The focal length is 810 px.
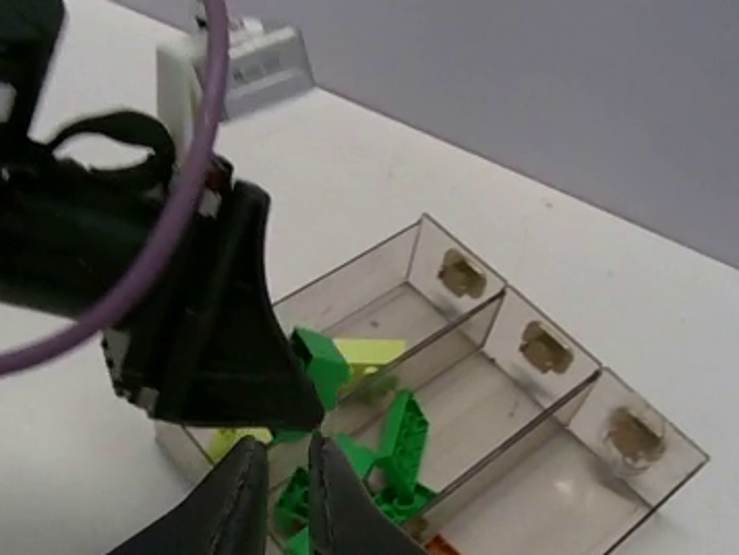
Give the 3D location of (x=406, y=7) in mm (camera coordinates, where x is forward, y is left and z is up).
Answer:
(665, -28, 210)

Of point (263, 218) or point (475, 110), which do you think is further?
point (475, 110)

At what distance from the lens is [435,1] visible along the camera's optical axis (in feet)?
2.135

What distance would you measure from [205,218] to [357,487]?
0.206 metres

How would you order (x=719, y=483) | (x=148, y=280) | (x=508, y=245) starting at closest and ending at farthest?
(x=148, y=280)
(x=719, y=483)
(x=508, y=245)

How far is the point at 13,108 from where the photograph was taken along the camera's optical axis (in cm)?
24.7

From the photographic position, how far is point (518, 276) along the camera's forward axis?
630 millimetres

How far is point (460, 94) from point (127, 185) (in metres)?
0.435

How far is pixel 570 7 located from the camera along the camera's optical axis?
0.608 meters

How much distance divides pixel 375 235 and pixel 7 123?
40.5 centimetres

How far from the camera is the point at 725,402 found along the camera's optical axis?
578 mm

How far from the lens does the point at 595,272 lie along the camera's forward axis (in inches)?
25.42

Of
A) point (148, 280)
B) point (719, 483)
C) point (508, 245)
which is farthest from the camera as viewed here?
point (508, 245)

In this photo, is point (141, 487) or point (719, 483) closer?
point (141, 487)

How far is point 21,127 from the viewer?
0.258m

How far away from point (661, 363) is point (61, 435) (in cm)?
41.7

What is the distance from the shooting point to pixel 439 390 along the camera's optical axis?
0.545 meters

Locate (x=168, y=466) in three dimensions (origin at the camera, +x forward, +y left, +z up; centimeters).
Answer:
(47.8, 12.2, -11.5)

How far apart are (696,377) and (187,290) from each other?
42.0 centimetres

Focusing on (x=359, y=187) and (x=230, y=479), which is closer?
(x=230, y=479)

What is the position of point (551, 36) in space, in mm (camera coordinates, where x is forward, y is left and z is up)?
(627, -133, 176)

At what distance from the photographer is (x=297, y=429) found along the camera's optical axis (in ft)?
1.196

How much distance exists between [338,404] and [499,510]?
122 millimetres
